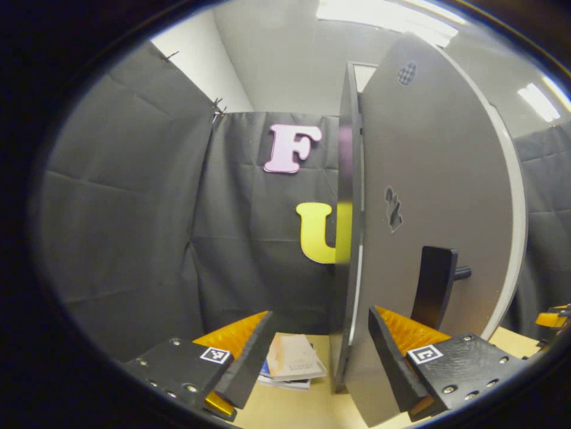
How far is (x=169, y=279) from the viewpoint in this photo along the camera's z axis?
713 mm

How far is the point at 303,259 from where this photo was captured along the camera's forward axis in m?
0.92

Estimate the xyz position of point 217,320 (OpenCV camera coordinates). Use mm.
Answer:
(-390, 627, 827)

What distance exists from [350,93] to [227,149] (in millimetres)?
834

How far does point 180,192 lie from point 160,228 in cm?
23.1

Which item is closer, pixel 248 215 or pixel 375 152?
pixel 375 152

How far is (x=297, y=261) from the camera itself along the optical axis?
915 millimetres

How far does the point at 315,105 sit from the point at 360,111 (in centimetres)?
271.1

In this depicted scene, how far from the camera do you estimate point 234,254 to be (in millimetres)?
914

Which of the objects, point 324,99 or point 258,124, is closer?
point 258,124

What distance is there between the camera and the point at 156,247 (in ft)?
2.24

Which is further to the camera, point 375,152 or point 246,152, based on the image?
point 246,152

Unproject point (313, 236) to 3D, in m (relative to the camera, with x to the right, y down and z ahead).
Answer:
(0.135, 0.125, 0.923)

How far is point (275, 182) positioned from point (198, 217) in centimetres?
46.6

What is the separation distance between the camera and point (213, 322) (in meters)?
0.82

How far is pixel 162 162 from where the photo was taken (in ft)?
2.38

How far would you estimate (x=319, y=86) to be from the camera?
6.619ft
